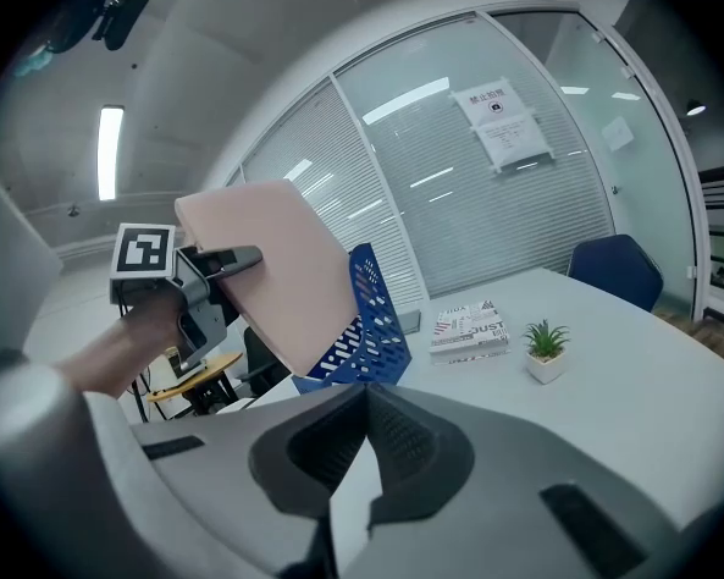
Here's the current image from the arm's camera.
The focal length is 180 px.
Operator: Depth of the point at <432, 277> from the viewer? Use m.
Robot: approximately 0.900 metres
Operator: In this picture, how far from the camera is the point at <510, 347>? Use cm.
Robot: approximately 30.2 centimetres
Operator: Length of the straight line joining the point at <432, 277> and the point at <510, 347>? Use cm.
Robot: approximately 62.5 centimetres
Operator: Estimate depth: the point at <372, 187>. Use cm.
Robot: approximately 92.1 centimetres
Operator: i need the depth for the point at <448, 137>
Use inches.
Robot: approximately 27.6 inches
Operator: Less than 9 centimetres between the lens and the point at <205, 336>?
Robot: no
